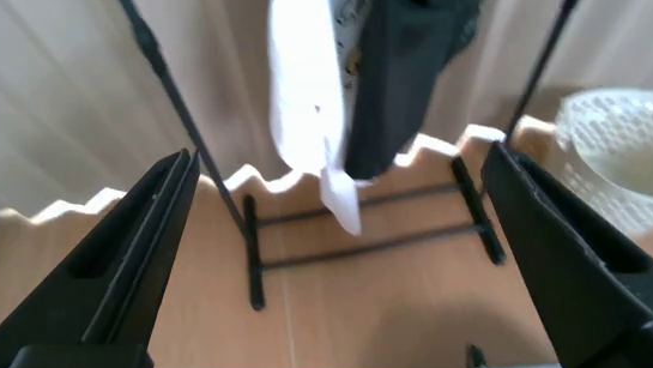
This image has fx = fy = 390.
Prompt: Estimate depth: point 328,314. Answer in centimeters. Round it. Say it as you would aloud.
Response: one hundred twenty centimetres

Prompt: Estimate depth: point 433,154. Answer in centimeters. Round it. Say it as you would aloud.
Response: one hundred forty-nine centimetres

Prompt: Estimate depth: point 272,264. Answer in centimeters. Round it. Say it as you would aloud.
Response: one hundred thirty-one centimetres

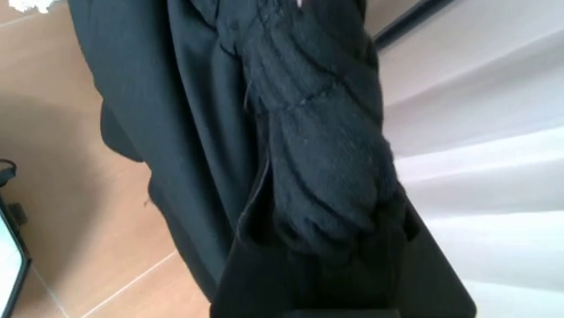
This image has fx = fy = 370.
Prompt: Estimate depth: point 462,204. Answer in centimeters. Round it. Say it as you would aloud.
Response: eighty-two centimetres

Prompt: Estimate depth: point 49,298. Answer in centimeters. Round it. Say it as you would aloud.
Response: ninety-nine centimetres

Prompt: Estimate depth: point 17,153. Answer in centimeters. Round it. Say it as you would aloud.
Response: one hundred two centimetres

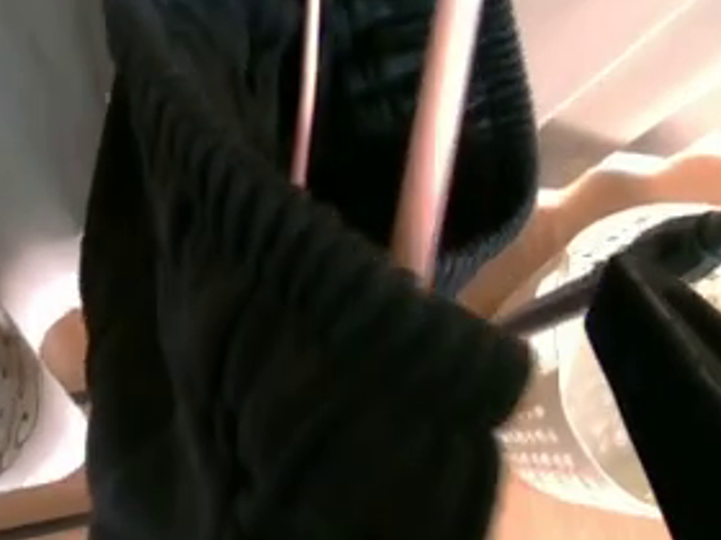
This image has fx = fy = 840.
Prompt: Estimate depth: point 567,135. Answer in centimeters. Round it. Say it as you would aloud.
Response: one hundred nineteen centimetres

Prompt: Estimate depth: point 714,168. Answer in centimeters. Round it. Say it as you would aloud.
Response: one hundred forty-eight centimetres

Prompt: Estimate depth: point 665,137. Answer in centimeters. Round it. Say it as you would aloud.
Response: one hundred twenty-eight centimetres

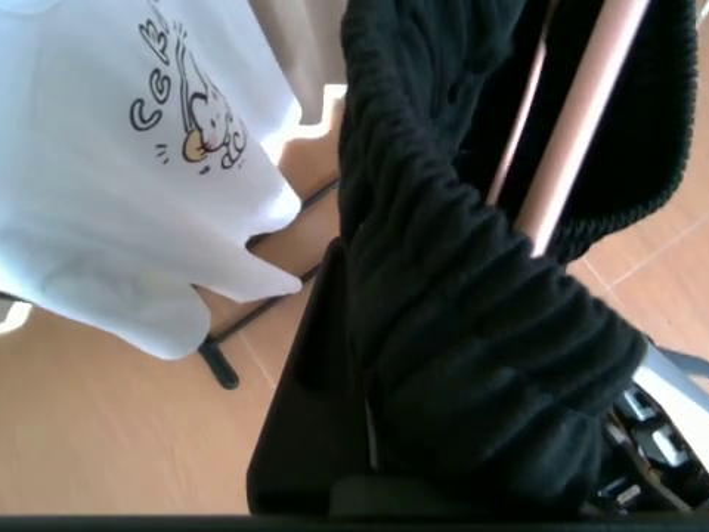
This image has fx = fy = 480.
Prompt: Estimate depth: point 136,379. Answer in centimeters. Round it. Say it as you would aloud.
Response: one hundred thirty-two centimetres

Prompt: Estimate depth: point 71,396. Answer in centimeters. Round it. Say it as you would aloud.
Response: one hundred thirty-three centimetres

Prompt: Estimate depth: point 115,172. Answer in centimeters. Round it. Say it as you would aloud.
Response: thirty-nine centimetres

